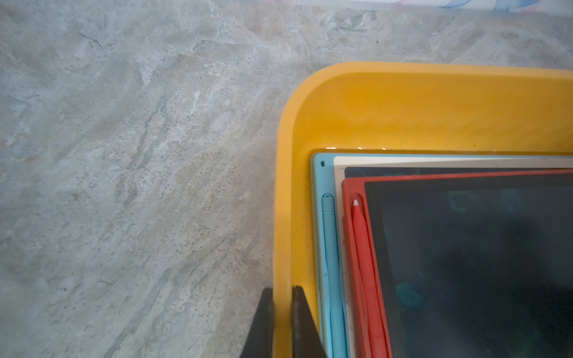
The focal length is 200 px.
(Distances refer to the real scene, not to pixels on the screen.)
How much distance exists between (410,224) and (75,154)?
0.275 meters

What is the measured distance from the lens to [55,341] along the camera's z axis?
13.3 cm

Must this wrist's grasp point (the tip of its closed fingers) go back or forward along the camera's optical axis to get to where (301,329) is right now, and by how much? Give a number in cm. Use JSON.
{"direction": "back", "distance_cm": 2.7}

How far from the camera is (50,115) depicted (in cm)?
17.6

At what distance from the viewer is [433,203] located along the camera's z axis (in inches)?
6.08

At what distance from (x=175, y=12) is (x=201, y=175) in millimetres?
183

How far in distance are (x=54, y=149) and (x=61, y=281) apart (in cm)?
10.2

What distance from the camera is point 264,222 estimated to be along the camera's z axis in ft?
0.533

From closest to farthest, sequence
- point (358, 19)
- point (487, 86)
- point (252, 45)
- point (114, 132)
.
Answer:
1. point (487, 86)
2. point (114, 132)
3. point (252, 45)
4. point (358, 19)

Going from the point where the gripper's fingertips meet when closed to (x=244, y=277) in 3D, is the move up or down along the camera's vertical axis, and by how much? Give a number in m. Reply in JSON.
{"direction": "down", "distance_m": 0.018}

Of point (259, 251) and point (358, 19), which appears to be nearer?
point (259, 251)

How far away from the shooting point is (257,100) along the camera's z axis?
19.4cm

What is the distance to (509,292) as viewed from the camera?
0.457 feet

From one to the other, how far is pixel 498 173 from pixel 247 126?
0.219m

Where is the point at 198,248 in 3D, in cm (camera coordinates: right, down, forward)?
(-6.6, 4.9, 15.5)

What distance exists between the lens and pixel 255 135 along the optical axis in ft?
0.602

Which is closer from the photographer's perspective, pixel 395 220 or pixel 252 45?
pixel 395 220

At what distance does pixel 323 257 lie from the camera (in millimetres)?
148

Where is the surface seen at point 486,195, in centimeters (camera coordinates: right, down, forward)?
(16.2, 1.1, 15.9)

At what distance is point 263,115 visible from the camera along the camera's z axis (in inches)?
7.48

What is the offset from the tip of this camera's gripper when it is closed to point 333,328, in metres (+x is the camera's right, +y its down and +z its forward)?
(0.034, 0.044, 0.042)

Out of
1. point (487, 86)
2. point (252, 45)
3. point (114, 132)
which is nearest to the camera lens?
point (487, 86)

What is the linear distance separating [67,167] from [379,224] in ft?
0.832

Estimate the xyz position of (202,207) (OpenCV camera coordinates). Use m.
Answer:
(-0.067, 0.021, 0.163)

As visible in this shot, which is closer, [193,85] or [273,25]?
[193,85]

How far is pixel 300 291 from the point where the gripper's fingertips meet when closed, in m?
0.011

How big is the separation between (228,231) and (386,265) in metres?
0.119
